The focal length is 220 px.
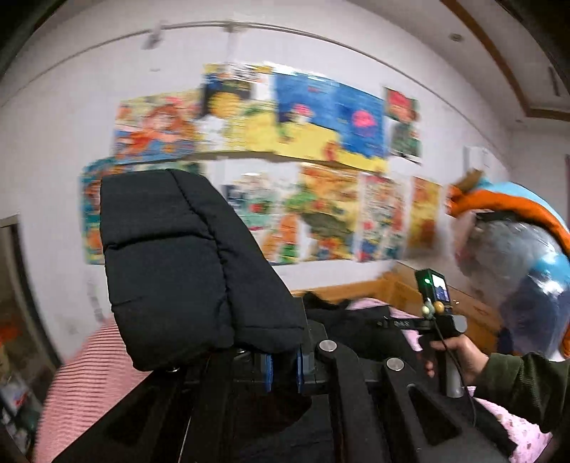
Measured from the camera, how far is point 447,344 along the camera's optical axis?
0.750 ft

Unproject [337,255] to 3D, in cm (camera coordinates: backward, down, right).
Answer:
(-84.5, 3.1, 21.7)

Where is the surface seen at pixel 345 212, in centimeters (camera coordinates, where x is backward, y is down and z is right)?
(-81.8, -13.5, 24.5)

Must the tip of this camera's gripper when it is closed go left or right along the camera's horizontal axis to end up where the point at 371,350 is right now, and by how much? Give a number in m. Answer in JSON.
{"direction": "right", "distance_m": 0.216}

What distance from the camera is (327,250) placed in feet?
2.716

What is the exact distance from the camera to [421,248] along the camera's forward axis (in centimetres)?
100.0

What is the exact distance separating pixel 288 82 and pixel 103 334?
0.925m

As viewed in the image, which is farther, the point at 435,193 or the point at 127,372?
the point at 435,193

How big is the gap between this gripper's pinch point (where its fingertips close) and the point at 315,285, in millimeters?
730

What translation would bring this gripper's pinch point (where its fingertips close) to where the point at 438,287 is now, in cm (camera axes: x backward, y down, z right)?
(-14.1, 2.7, 24.1)

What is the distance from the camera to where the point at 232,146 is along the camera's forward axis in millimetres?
637

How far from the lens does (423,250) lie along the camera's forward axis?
39.73 inches

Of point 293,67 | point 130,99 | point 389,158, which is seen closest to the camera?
point 130,99

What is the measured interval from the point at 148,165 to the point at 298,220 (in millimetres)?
550

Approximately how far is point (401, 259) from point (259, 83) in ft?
3.234

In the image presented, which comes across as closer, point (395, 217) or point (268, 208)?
point (268, 208)

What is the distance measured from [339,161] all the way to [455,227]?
50.0 cm

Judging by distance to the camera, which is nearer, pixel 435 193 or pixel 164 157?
pixel 164 157

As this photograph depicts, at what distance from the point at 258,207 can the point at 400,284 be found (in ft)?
2.232

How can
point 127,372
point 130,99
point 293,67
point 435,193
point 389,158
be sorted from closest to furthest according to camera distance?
point 127,372
point 130,99
point 293,67
point 389,158
point 435,193

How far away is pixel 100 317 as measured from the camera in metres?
0.608

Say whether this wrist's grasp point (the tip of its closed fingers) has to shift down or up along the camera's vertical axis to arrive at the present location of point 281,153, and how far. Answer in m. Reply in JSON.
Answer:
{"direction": "up", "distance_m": 0.351}

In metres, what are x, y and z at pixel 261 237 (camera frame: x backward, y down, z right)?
(-0.741, -0.035, -0.069)

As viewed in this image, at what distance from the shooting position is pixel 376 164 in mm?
815

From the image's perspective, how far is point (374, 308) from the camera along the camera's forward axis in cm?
60.2

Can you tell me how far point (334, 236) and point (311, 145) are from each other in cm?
35.2

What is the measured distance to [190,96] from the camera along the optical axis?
564 millimetres
